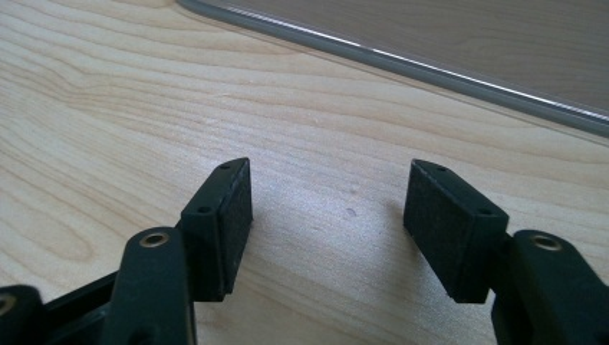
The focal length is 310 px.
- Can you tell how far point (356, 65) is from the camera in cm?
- 14.4 cm.
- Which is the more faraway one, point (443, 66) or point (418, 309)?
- Point (443, 66).
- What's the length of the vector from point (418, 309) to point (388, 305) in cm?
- 0.9 cm.
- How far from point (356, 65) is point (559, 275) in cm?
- 11.5 cm.
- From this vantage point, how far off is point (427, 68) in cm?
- 14.1 cm.
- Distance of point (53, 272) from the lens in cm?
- 9.8 cm.
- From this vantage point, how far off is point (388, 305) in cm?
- 9.4 cm.
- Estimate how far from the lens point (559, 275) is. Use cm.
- 5.2 cm.
